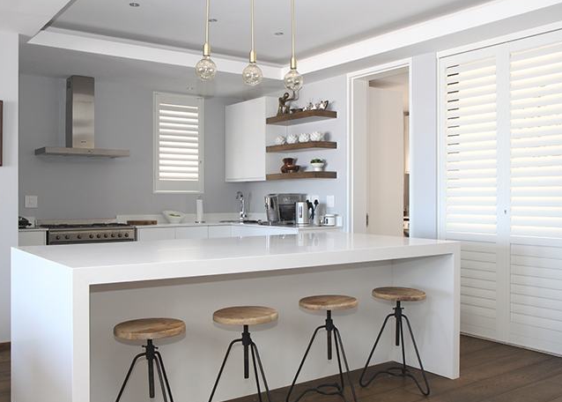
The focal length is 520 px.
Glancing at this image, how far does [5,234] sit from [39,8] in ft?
5.59

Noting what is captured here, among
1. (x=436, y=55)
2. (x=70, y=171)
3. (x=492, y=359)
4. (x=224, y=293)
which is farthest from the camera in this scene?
(x=70, y=171)

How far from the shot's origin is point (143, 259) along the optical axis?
2224 mm

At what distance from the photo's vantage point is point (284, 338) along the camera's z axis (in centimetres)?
315

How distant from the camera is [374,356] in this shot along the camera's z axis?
358 centimetres

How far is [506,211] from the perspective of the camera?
3989 millimetres

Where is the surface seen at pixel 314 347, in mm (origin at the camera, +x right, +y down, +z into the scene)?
(207, 918, 3285)

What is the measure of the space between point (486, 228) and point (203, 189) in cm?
341

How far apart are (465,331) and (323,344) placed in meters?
1.61

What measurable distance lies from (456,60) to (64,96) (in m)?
3.80

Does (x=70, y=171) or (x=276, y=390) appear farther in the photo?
(x=70, y=171)

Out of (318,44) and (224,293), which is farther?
(318,44)

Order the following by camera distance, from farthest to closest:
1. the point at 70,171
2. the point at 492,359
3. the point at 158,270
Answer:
the point at 70,171, the point at 492,359, the point at 158,270

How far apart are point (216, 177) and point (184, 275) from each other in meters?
4.34

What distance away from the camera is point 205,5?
386 cm

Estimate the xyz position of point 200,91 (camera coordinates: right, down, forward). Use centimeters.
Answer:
(-92, -126, 600)

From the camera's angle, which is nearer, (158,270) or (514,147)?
(158,270)

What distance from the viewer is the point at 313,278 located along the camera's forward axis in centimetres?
326

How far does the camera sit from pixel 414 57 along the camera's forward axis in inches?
181

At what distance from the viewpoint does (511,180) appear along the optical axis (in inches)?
156

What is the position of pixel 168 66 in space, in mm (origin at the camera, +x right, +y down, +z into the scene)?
(-1045, -1250, 4876)

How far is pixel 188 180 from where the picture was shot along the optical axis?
20.5 ft

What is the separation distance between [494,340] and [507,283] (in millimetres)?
479
